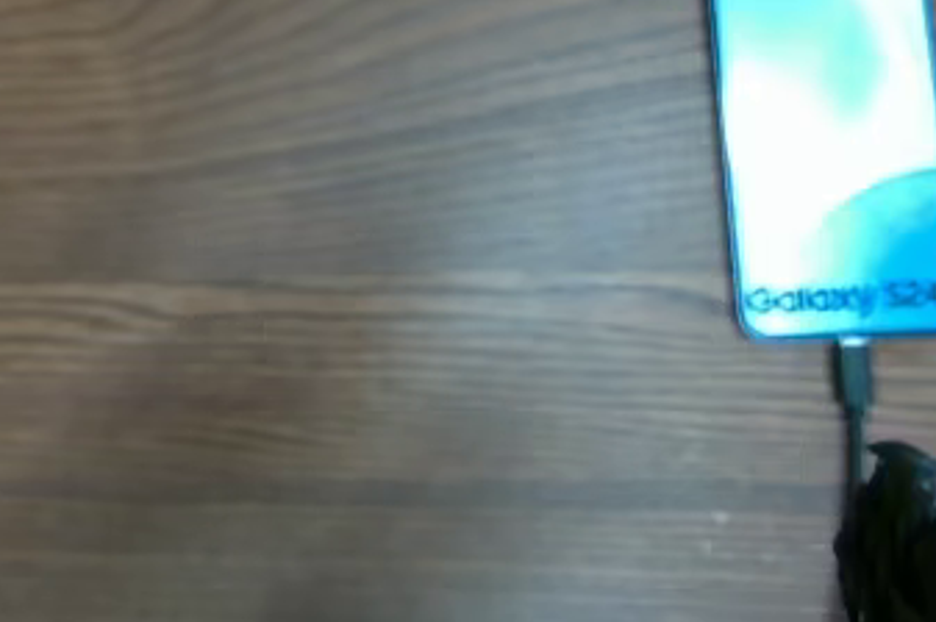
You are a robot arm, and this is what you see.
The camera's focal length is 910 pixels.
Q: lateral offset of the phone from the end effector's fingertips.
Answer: 6.5 in right.
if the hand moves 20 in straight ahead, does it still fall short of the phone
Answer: No.
